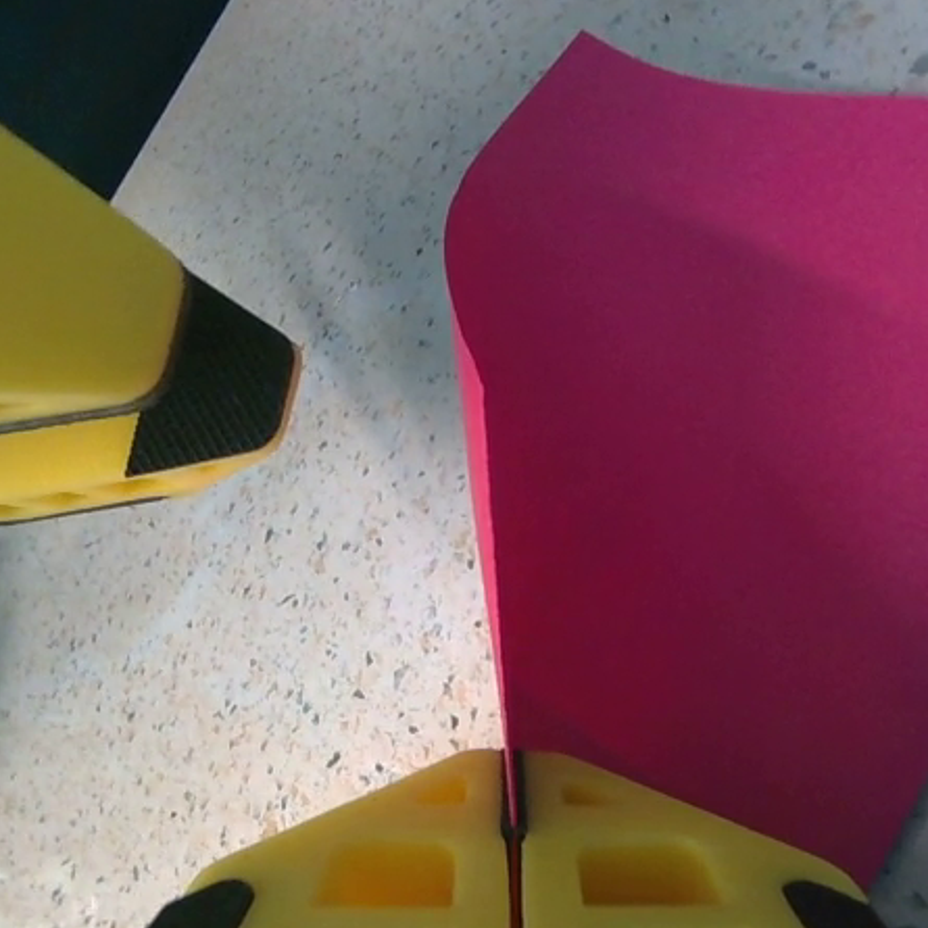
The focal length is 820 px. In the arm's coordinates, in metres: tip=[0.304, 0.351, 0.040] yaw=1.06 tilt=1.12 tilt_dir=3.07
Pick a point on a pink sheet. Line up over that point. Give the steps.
Pink sheet: at (799, 349)
Spot straight below the gripper: (670, 820)
Error right in the image ≈ 0.034 m
Error up in the image ≈ 0.062 m
Image right, in the arm's axes = (cos(yaw), sin(yaw)) = (cos(1.06), sin(1.06)) = (0.489, 0.872)
Image up, in the arm's axes = (-sin(yaw), cos(yaw)) = (-0.872, 0.489)
Move = error right × image right + error up × image up = 0.034 × (0.489, 0.872) + 0.062 × (-0.872, 0.489) = (-0.037, 0.060) m
New position = tip + move = (0.304, 0.351) + (-0.037, 0.060) = (0.267, 0.411) m
Length of the move = √((-0.037)² + 0.060²) = 0.070 m
Lined up already (within 0.02 m)? 0.070 ≥ 0.02, so no
